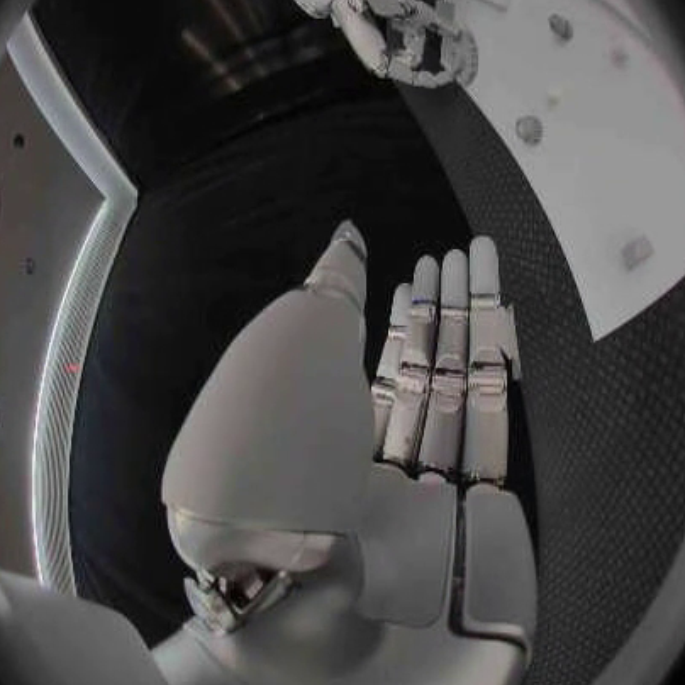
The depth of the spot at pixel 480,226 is 0.22 metres.
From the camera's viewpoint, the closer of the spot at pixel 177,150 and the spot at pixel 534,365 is the spot at pixel 534,365.
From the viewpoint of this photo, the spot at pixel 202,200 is 1.02 metres away.
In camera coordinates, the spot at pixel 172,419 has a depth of 0.70 metres.
